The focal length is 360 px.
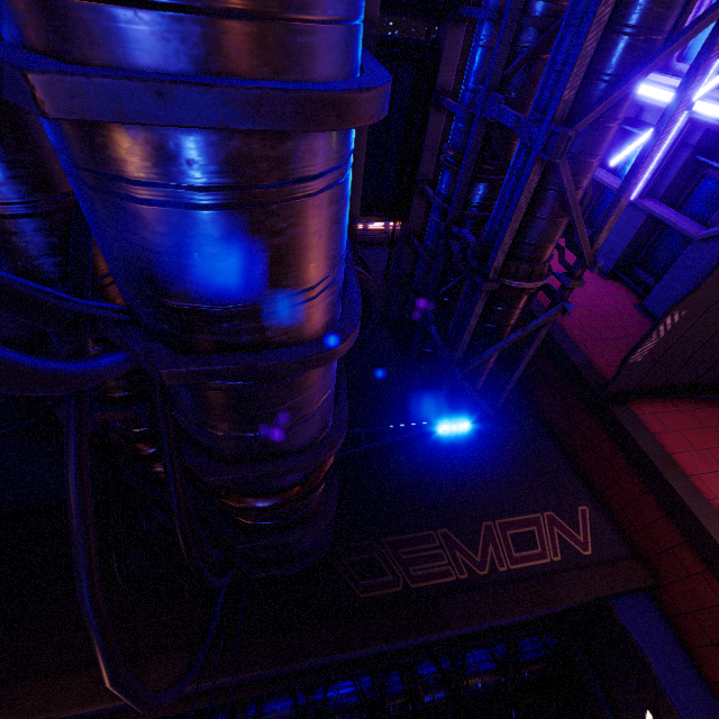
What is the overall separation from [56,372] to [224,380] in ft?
2.89

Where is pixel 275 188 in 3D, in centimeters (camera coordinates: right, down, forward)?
(-43, -88, 184)

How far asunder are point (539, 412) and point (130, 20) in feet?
38.4

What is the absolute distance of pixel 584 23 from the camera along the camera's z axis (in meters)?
4.44

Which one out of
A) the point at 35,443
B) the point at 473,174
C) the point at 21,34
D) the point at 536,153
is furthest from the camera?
the point at 473,174

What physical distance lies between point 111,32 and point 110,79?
211 mm

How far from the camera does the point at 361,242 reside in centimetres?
1891

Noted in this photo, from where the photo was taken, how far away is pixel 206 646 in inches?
198

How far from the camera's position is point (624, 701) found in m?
7.67

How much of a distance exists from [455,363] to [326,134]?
24.0 ft

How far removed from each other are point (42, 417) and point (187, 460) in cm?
168

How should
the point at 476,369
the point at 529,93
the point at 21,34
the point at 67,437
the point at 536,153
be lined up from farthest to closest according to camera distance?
the point at 476,369, the point at 529,93, the point at 536,153, the point at 67,437, the point at 21,34

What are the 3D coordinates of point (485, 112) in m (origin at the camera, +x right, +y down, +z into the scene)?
(2.34, -4.57, 6.66)

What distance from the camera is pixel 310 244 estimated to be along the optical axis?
2215 millimetres

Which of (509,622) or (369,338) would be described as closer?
(509,622)

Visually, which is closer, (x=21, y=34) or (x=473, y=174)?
(x=21, y=34)

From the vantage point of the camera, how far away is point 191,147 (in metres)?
1.58

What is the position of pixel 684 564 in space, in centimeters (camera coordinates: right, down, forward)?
(631, 398, 697)

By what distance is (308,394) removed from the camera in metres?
3.25

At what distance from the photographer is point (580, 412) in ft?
30.4

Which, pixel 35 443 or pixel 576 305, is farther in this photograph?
pixel 576 305

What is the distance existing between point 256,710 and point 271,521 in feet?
22.2

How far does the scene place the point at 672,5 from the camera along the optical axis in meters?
4.47
